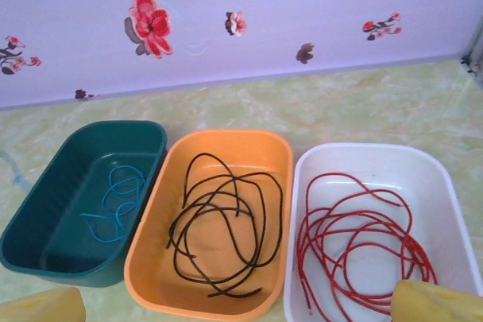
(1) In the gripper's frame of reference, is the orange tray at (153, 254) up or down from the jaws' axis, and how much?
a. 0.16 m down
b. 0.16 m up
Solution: a
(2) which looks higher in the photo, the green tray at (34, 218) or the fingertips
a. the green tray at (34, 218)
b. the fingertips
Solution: a
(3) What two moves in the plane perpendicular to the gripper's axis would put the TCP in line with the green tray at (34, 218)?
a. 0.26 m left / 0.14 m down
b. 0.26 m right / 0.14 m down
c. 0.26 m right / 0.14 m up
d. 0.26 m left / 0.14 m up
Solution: a
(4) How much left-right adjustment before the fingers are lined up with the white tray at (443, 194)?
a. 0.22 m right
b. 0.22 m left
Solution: a
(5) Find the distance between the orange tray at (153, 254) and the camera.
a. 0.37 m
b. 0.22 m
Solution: a
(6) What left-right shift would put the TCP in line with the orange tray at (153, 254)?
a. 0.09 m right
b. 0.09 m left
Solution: b
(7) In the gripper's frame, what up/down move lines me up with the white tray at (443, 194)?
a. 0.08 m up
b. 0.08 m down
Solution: b
